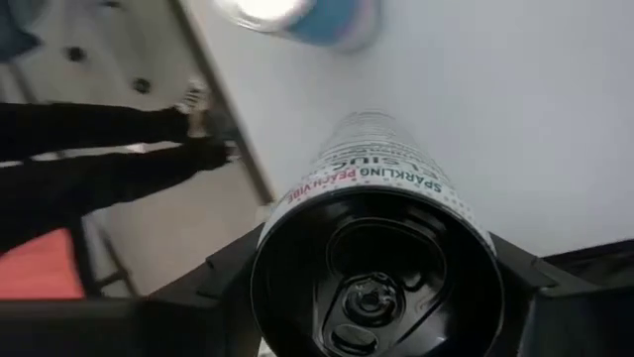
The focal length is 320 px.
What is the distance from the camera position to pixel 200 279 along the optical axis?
0.213 ft

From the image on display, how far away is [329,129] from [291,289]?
0.662 feet

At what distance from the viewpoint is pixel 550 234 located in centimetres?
22.8

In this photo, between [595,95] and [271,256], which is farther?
[595,95]

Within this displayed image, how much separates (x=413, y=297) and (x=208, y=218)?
132.2 cm

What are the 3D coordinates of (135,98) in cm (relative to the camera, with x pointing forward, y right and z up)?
(137.2, -79.2, 35.5)

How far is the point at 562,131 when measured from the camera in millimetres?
209

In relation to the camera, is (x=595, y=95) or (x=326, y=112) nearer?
(x=595, y=95)

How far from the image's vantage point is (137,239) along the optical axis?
152.0 cm

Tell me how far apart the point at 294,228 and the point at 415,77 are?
196 mm

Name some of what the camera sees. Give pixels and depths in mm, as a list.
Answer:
- silver-grey can (376, 247): 78 mm

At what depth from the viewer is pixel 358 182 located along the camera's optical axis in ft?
0.234

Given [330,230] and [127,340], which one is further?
[330,230]

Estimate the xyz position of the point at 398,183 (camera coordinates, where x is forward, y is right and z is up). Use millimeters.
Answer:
(72, 18, -1)

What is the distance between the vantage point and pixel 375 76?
0.799 feet

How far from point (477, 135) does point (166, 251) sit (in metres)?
1.515

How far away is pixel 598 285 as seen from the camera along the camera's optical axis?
204 millimetres

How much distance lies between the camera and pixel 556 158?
0.215 metres
